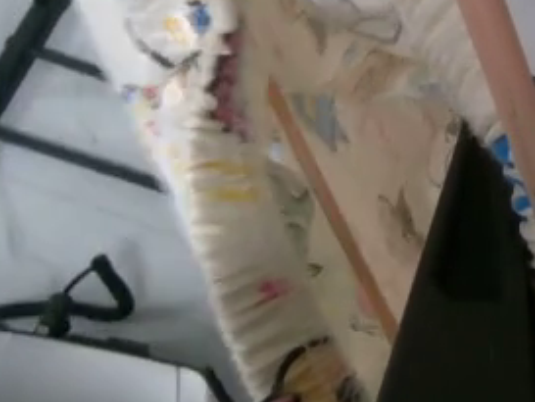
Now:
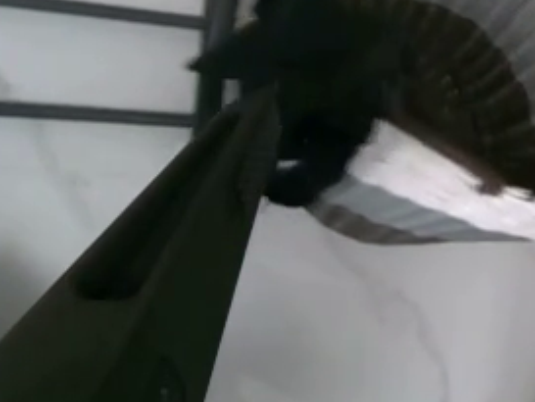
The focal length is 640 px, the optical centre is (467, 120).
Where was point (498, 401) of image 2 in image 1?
out of view
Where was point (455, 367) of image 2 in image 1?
out of view
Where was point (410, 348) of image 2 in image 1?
out of view
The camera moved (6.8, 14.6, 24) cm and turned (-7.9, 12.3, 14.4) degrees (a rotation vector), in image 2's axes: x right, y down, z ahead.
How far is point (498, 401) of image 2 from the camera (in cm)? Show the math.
Same point in image 1: out of view, so can't triangulate
Depth by eye ~ 95.1 cm
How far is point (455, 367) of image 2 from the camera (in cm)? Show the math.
Same point in image 1: out of view, so can't triangulate
Depth by eye ~ 93.4 cm
